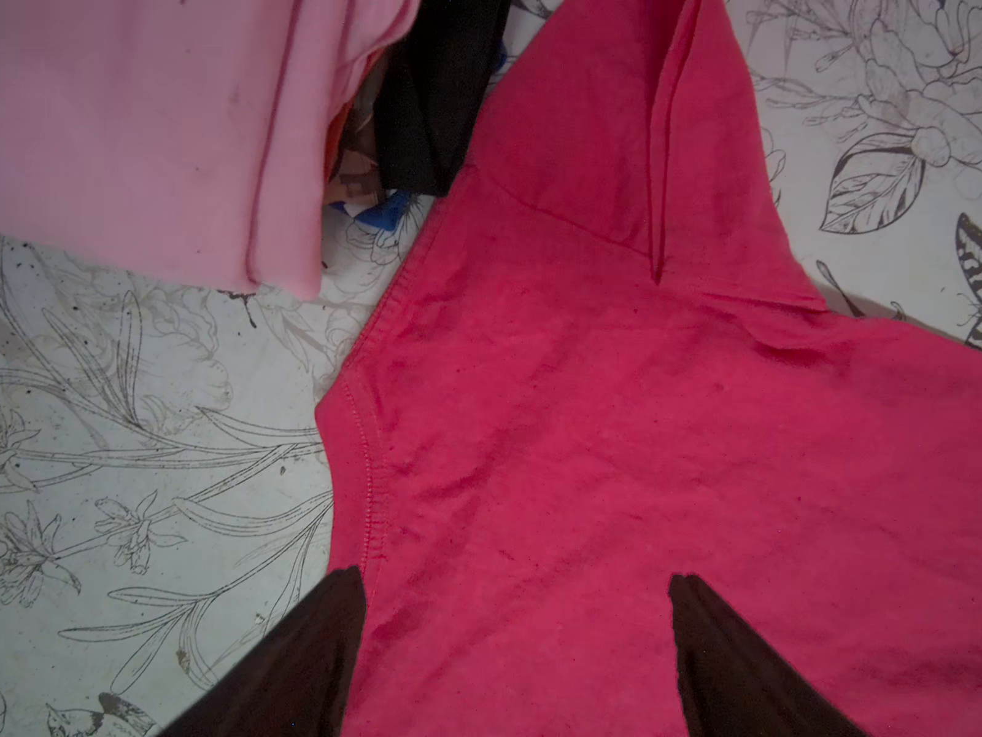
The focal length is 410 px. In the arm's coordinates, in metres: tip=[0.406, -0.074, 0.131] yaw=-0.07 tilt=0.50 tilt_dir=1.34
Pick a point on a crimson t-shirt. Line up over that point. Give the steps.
Crimson t-shirt: at (607, 410)
Where the gripper would land: (498, 473)
Gap right in the image ≈ 0.057 m
Gap up in the image ≈ 0.030 m
Image right, in the arm's axes = (cos(yaw), sin(yaw)) = (cos(-0.07), sin(-0.07)) = (0.998, -0.070)
Image up, in the arm's axes = (-sin(yaw), cos(yaw)) = (0.070, 0.998)
Move = gap right * image right + gap up * image up = 0.057 * (0.998, -0.070) + 0.030 * (0.070, 0.998) = (0.059, 0.026) m
Goal = tip + move = (0.406, -0.074) + (0.059, 0.026) = (0.465, -0.048) m
Length of the move = sqrt(0.059^2 + 0.026^2) = 0.064 m
Already lined up (within 0.02 m)? 0.064 >= 0.02, so no
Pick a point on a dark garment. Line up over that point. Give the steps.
Dark garment: at (444, 59)
Where the gripper would land: (498, 473)
Gap right in the image ≈ -0.024 m
Gap up in the image ≈ 0.180 m
Image right, in the arm's axes = (cos(yaw), sin(yaw)) = (cos(-0.07), sin(-0.07)) = (0.998, -0.070)
Image up, in the arm's axes = (-sin(yaw), cos(yaw)) = (0.070, 0.998)
Move = gap right * image right + gap up * image up = -0.024 * (0.998, -0.070) + 0.180 * (0.070, 0.998) = (-0.011, 0.181) m
Goal = tip + move = (0.406, -0.074) + (-0.011, 0.181) = (0.395, 0.107) m
Length of the move = sqrt((-0.011)^2 + 0.181^2) = 0.181 m
Already lined up (within 0.02 m)? 0.181 >= 0.02, so no
